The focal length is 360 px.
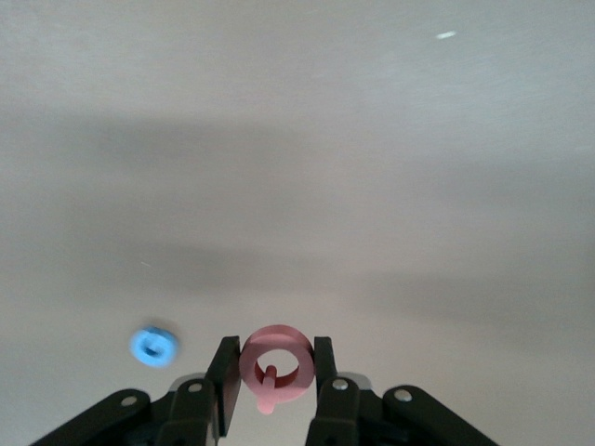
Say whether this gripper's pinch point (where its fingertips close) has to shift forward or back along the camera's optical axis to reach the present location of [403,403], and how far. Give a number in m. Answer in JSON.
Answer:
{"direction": "back", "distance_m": 0.060}

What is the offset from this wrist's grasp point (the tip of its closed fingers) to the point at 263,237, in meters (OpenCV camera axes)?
(-0.015, -0.051, 0.093)

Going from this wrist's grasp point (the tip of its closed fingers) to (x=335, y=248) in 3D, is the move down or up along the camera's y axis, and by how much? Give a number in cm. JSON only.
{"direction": "up", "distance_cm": 4.2}

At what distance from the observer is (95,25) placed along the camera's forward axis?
219 mm

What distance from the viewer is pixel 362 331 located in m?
0.28

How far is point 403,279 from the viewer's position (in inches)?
10.44

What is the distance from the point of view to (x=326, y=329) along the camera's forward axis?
10.98 inches

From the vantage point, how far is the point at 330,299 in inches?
10.67

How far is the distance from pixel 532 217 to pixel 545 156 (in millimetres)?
43

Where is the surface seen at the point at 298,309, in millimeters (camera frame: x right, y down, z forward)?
(-1, 65, 274)

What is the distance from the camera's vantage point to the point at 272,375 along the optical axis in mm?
153

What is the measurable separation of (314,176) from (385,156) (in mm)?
49

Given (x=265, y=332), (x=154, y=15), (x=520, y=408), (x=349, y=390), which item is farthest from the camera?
(x=520, y=408)

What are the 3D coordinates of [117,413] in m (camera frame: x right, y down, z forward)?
(-0.052, 0.054, 0.102)

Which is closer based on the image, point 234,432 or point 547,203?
point 547,203

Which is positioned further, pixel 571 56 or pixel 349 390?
pixel 571 56

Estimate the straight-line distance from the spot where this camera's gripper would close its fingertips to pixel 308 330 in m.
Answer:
0.12

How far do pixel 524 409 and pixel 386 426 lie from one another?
0.27m

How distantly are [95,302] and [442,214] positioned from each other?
0.27 metres

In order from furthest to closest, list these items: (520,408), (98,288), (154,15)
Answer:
(520,408), (98,288), (154,15)

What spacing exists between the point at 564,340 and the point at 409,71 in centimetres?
24.0

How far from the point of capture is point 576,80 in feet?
0.73

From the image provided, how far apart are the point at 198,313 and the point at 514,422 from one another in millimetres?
281

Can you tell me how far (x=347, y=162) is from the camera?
0.788 ft

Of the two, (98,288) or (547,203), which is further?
(98,288)

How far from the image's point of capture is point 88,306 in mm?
277

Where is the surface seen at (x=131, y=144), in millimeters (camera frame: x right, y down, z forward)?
(-113, -54, 239)
